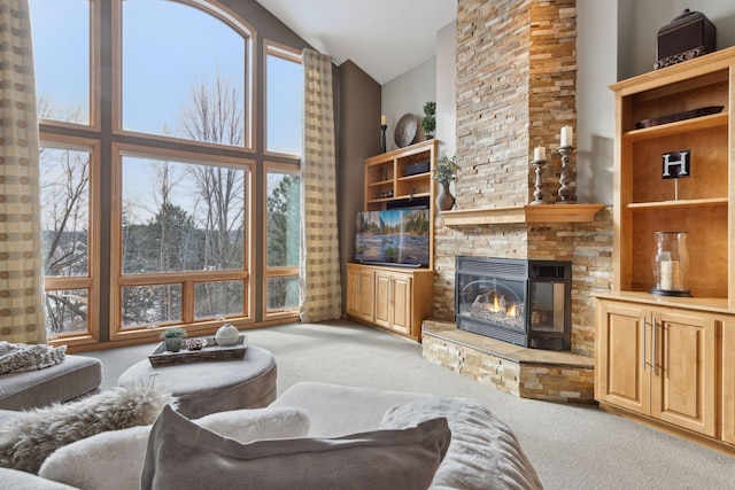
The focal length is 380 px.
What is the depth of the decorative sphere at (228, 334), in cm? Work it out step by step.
Edge pixels: (214, 336), (239, 335)
Real span ≈ 16.4 cm
Apparent span = sqrt((239 - 214)^2 + (336 - 335)^2) = 25 px
Depth = focal length * real span / apparent span = 380 * 16.4 / 25 = 249.3 cm
